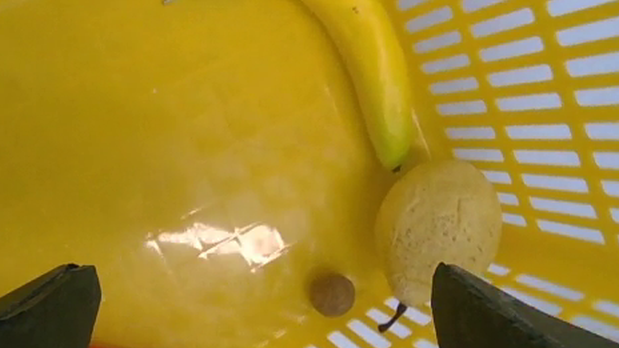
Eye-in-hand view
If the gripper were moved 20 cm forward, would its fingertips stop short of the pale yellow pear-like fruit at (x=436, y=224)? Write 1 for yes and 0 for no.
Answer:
0
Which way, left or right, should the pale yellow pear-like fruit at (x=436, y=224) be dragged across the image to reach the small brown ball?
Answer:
left
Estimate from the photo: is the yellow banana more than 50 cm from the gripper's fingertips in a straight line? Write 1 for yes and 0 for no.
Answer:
0
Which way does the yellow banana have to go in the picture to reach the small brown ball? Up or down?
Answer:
down
